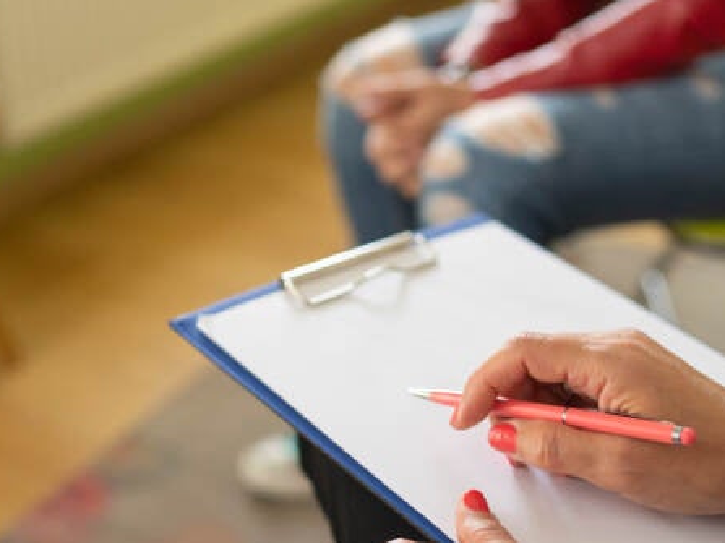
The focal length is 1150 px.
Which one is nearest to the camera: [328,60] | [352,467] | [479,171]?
[352,467]

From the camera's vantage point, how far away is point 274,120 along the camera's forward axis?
2.61 meters

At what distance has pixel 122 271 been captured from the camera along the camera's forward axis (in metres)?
2.05

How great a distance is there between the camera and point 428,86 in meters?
1.16

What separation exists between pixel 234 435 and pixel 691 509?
1.15m

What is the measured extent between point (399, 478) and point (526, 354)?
0.09 metres

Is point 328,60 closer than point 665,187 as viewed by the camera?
No

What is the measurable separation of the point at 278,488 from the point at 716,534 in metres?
1.01

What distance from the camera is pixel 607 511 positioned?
1.89 feet

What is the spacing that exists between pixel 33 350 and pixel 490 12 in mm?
942

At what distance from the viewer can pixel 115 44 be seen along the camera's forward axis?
7.20 feet

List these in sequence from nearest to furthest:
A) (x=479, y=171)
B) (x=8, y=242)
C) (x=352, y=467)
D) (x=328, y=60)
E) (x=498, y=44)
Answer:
(x=352, y=467)
(x=479, y=171)
(x=498, y=44)
(x=8, y=242)
(x=328, y=60)

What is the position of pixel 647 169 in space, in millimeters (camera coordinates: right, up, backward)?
(270, 96, -1074)

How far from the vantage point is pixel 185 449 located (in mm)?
1628

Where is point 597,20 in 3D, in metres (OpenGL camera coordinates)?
(0.24, 0.25, -1.15)

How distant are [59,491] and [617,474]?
1.14 metres

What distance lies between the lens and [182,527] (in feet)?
4.91

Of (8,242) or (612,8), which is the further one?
(8,242)

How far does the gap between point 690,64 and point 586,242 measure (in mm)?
972

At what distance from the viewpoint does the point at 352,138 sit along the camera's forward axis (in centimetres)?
129

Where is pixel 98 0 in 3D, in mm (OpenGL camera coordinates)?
(-487, 500, -2121)

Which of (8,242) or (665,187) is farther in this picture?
(8,242)

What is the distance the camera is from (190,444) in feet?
5.37
